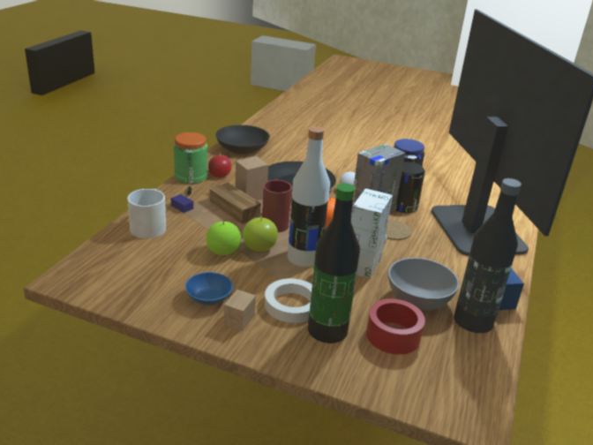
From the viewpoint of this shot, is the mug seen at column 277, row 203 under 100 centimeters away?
no
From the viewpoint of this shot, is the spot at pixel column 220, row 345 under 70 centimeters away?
no
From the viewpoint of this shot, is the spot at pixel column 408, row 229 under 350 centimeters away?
yes
